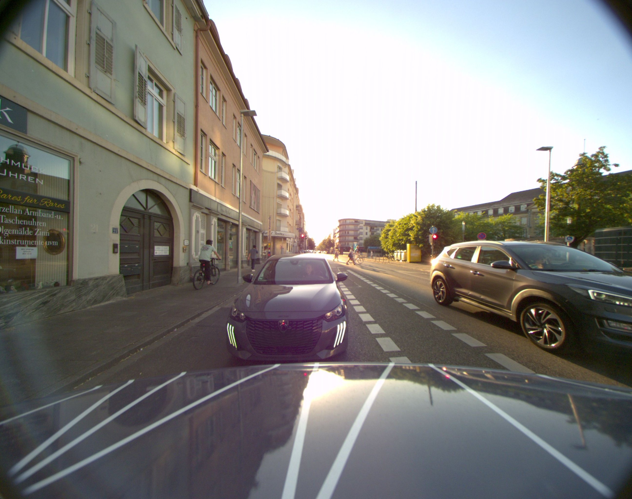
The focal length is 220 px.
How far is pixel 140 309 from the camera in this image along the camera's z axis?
563 cm

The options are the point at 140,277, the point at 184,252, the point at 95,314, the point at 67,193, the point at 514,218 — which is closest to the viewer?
the point at 67,193

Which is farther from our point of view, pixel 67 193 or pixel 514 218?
pixel 514 218

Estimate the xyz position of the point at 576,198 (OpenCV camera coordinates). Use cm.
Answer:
(1615, -330, 1381)

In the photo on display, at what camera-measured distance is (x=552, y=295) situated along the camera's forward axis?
3110 mm

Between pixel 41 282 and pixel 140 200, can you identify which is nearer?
pixel 41 282

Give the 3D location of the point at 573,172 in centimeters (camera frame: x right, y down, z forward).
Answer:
(1666, -515, 1446)

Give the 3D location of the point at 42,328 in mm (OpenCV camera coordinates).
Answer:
(-5135, 1421, 4143)

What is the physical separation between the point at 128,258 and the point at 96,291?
4.99ft

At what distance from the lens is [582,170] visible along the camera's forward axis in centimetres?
1461

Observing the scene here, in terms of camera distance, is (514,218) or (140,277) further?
(514,218)

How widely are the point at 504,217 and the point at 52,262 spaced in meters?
100

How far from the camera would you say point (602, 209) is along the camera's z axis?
14651 millimetres

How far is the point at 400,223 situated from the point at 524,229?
69804mm

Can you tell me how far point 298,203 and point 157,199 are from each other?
195ft

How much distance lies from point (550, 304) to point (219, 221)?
42.3ft

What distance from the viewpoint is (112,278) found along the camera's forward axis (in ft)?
18.7

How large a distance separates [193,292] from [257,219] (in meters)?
12.9

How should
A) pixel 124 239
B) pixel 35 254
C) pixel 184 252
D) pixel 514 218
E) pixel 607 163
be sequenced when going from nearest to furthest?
1. pixel 35 254
2. pixel 124 239
3. pixel 184 252
4. pixel 607 163
5. pixel 514 218

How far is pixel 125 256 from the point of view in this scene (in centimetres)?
633

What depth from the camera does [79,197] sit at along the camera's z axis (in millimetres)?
4846

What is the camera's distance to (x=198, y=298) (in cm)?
707

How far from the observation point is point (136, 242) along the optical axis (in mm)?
6753
